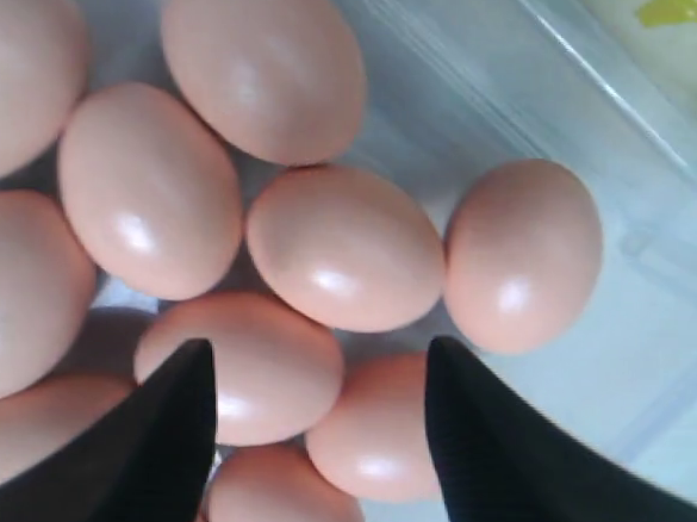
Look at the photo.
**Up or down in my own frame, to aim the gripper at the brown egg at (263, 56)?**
up

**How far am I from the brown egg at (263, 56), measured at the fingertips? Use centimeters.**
7.1

